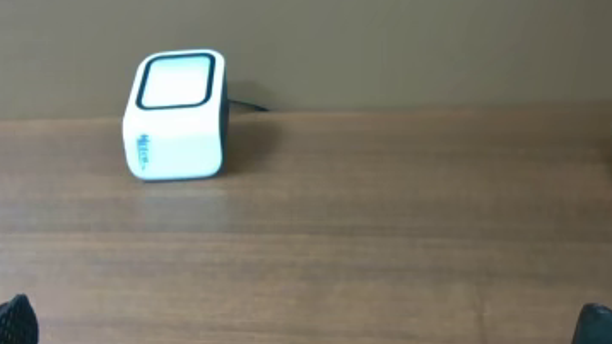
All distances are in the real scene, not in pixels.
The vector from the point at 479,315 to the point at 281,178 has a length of 8.7 inches.
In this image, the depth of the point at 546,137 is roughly 21.3 inches.
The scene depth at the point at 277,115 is 24.8 inches.
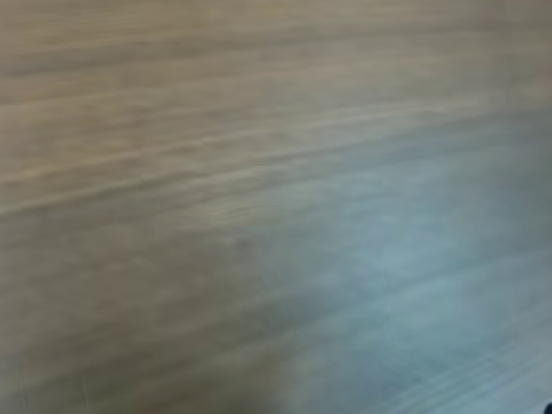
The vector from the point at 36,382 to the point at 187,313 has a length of 2.5 inches.
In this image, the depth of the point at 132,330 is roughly 9.6 inches.
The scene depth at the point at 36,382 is 8.8 inches.
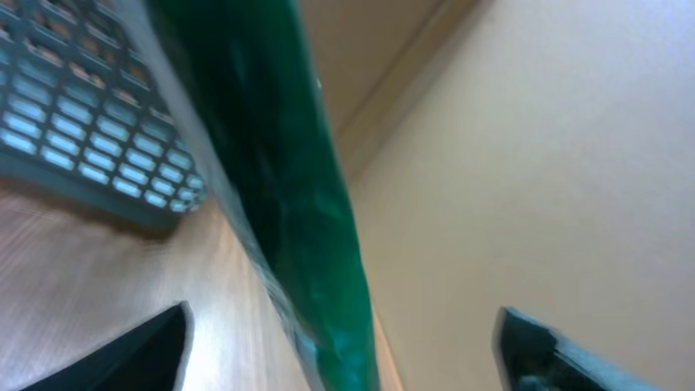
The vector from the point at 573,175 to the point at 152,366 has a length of 20.7 inches.
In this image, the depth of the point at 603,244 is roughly 15.8 inches.
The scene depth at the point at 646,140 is 16.2 inches.
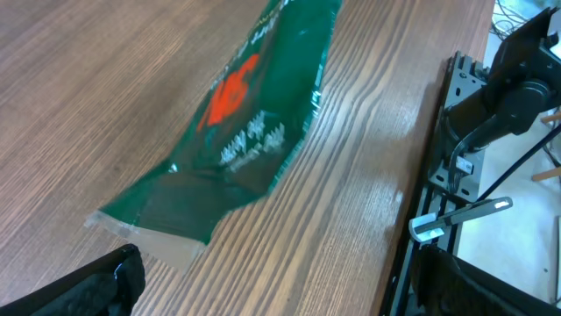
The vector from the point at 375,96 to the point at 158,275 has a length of 13.6 inches.
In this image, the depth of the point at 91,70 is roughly 13.0 inches.
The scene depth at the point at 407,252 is 12.3 inches.
